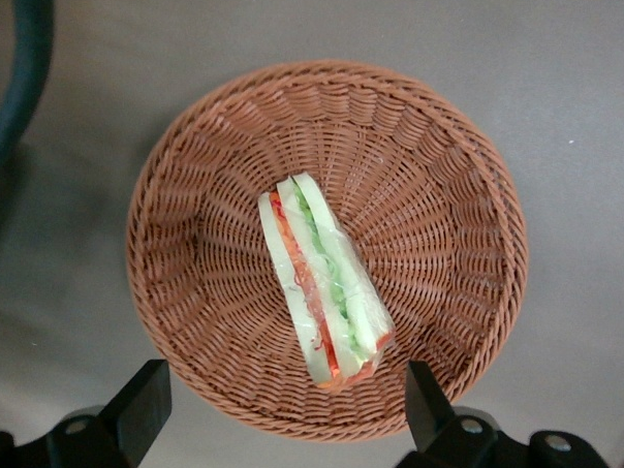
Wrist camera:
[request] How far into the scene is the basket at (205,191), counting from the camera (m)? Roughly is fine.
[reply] 0.33m.
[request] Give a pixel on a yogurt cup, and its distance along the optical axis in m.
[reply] No yogurt cup visible.
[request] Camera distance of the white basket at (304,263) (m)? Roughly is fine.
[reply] Not in the image.
